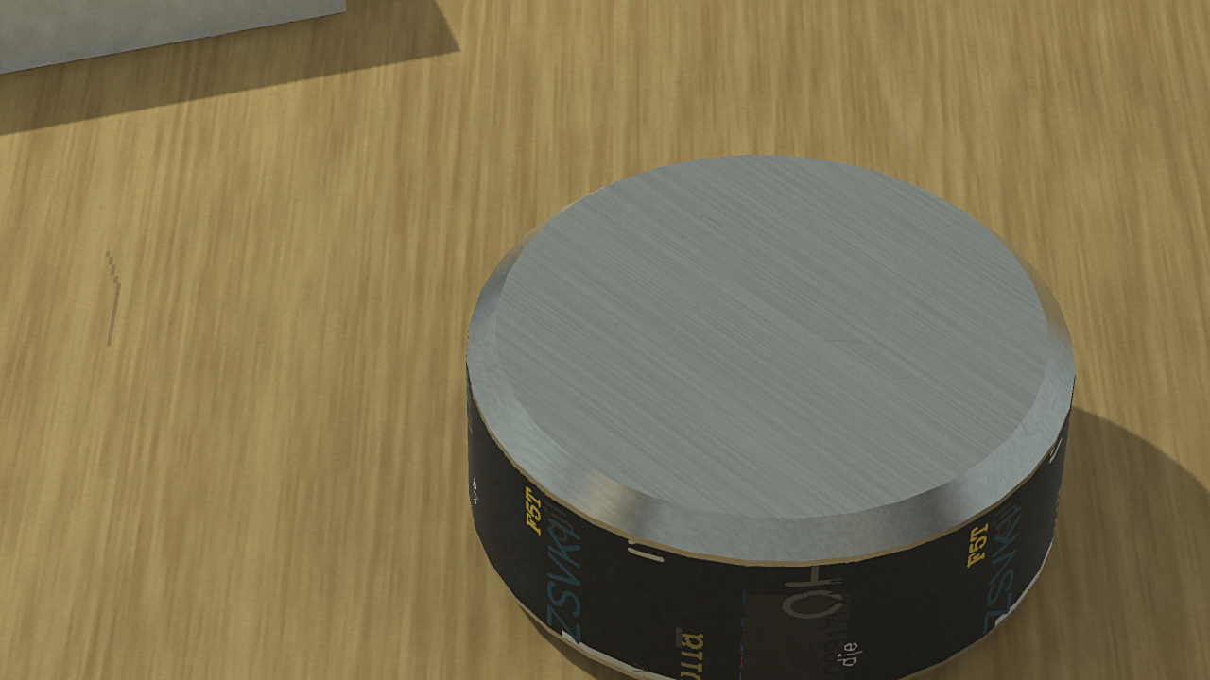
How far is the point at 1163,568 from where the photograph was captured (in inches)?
20.05

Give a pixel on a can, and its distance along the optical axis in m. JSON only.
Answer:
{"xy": [767, 423], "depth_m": 0.480}

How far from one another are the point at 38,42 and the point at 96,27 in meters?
0.010

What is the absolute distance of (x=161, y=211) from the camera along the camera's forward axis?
1.863 feet

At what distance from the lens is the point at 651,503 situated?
18.45 inches

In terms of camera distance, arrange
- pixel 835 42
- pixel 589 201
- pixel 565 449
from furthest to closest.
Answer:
1. pixel 835 42
2. pixel 589 201
3. pixel 565 449

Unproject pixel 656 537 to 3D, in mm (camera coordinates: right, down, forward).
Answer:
(7, 26, 468)

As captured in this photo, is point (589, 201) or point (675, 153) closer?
point (589, 201)

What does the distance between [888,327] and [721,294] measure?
2.4 centimetres

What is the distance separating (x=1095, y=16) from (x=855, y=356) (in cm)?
14.2

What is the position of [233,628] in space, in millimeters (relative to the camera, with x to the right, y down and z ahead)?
(-52, 40, 498)

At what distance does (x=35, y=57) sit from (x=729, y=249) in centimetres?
14.6

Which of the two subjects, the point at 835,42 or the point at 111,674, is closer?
the point at 111,674

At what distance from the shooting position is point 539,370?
48.7cm

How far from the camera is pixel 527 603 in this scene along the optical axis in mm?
494

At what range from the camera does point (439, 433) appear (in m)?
0.529

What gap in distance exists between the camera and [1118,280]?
557 millimetres

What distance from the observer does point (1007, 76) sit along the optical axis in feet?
1.958
